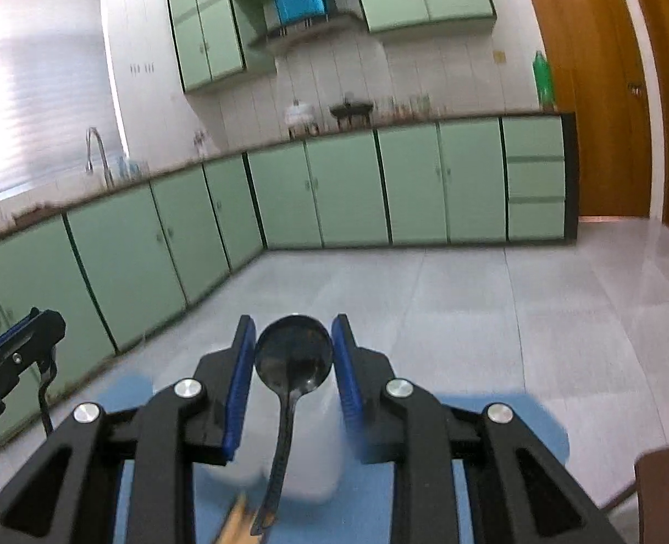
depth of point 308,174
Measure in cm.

~203.2 centimetres.

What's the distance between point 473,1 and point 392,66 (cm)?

~81.3 centimetres.

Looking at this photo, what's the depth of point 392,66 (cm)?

~199.7 centimetres.

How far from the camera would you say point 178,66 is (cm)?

~208.7 centimetres.

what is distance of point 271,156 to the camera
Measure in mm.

~2069 millimetres.

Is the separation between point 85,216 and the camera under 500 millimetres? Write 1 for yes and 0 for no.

0

